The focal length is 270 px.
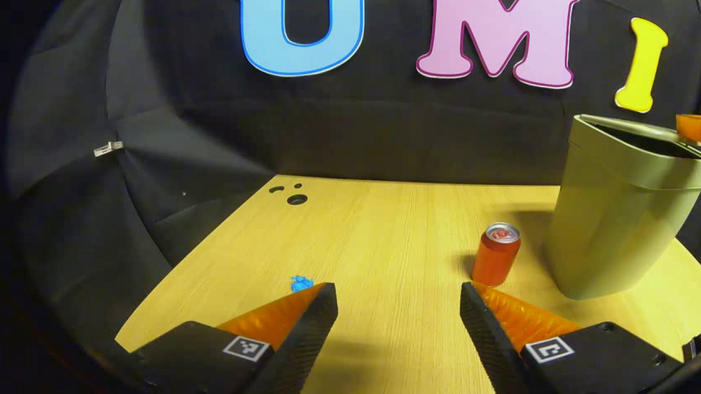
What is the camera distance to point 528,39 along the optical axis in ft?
1.176

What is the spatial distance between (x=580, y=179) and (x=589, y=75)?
0.364m

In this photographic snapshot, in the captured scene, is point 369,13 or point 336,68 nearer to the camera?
point 369,13

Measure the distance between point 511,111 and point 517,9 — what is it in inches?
10.55

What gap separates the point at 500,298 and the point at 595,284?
30.6 centimetres

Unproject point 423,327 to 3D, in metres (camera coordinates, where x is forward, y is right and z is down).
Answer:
(0.324, 0.092, 0.212)

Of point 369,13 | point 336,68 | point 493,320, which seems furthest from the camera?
point 336,68

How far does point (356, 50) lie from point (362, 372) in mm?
643

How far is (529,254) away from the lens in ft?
1.320

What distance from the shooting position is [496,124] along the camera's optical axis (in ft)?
1.674

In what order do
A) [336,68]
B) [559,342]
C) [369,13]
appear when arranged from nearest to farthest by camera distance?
[559,342] → [369,13] → [336,68]

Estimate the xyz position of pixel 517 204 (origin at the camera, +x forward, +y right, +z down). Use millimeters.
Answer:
(547, 397, 29)

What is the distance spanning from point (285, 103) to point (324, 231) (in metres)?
0.358

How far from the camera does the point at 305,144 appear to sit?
2.210 ft

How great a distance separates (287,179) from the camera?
0.784 metres

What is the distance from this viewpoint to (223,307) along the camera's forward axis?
0.375m

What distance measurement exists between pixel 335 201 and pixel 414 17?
0.508 metres

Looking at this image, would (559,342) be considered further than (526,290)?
No

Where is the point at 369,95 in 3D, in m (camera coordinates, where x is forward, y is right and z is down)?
(0.550, 0.036, -0.254)

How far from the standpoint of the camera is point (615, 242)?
0.652 feet

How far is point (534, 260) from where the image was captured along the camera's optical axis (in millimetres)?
385

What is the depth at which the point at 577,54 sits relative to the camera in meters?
0.335

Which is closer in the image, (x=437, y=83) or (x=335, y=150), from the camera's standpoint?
(x=437, y=83)
